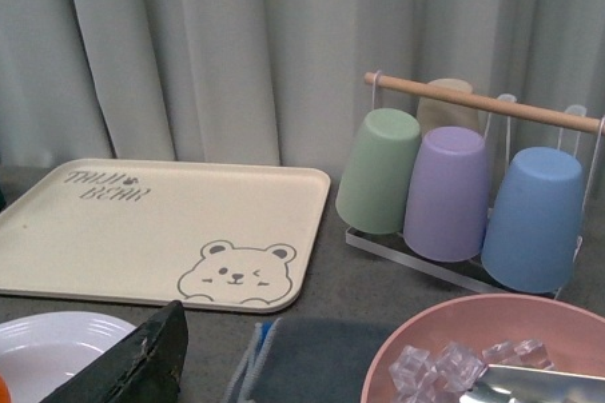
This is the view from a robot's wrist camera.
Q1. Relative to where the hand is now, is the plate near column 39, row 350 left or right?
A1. Left.

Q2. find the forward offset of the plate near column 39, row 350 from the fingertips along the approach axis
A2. 235 millimetres.

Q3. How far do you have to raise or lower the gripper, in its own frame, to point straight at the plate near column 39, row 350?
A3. 257 millimetres down.

